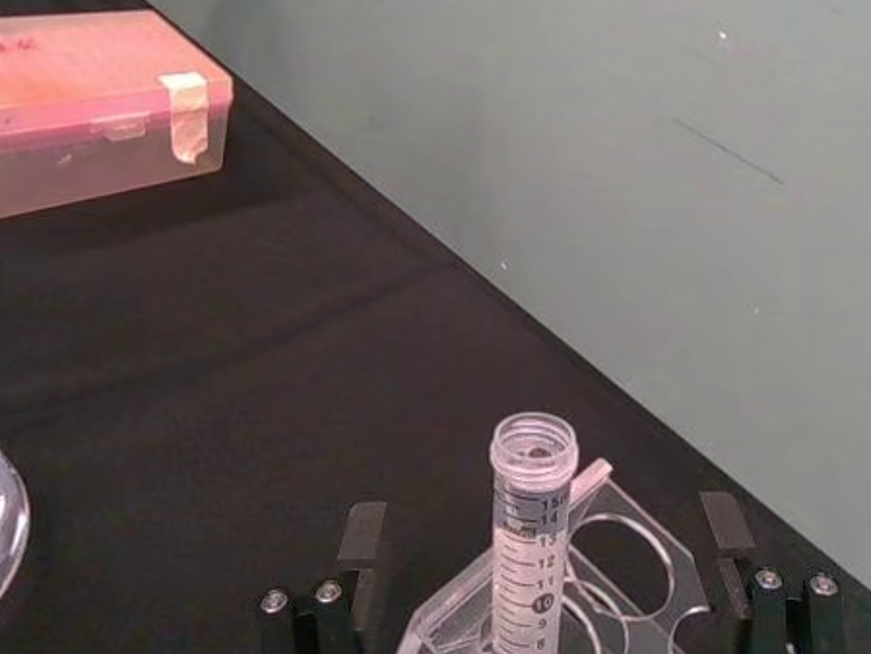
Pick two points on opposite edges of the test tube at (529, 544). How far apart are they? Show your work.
Actual size ~ 1.7 cm
Endpoints: (491, 544), (567, 544)
Apparent size = 567 - 491 = 76 px
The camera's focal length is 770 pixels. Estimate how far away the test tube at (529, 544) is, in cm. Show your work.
Depth = focal length * actual size / apparent size = 770 * 1.7 / 76 = 17.2 cm
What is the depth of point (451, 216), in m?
0.949
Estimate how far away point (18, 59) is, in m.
0.339
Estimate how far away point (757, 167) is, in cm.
67.0
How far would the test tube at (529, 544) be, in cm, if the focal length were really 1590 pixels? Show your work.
Depth = focal length * actual size / apparent size = 1590 * 1.7 / 76 = 35.6 cm
